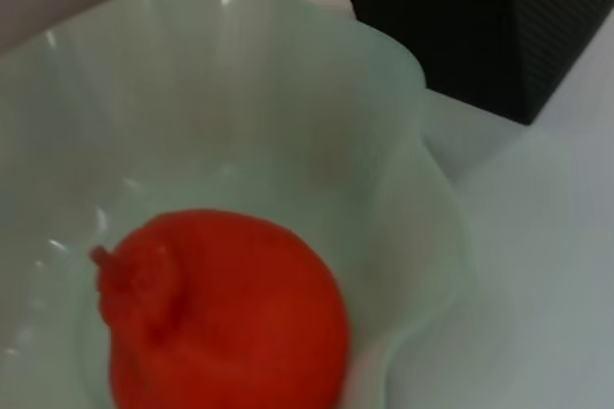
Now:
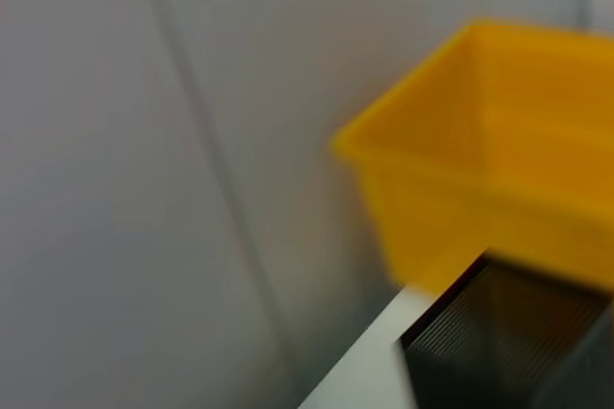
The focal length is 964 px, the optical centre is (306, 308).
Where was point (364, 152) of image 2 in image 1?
out of view
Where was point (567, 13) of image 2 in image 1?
out of view
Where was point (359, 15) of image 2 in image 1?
out of view
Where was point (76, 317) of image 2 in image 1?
out of view
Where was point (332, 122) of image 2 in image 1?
out of view
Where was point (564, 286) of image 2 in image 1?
out of view
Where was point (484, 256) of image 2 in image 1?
out of view
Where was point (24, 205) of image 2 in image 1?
out of view
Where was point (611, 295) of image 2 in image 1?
out of view
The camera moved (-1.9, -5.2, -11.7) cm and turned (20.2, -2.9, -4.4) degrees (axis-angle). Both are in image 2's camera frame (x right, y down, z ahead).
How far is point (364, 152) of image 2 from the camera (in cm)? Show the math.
In image 1: out of view, so can't triangulate
Depth by eye ~ 53.6 cm
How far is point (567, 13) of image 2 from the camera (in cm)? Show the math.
In image 1: out of view, so can't triangulate
Depth by eye ~ 77.2 cm
